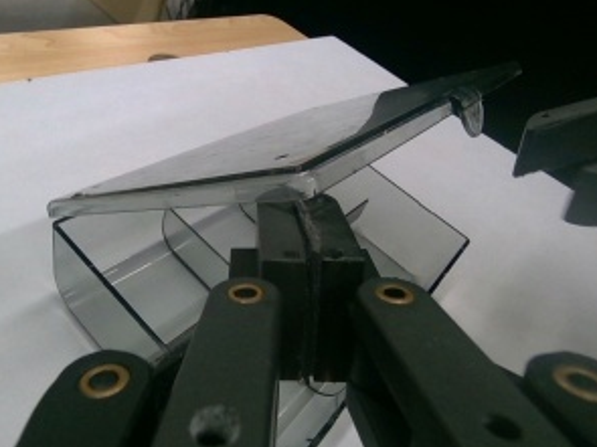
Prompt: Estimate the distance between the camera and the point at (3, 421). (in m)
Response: Around 0.146 meters.

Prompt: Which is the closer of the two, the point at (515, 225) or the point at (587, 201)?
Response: The point at (587, 201).

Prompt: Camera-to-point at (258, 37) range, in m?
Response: Around 0.541 meters.

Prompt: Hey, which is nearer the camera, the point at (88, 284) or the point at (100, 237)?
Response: The point at (88, 284).

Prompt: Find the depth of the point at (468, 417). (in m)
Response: Around 0.051 meters.

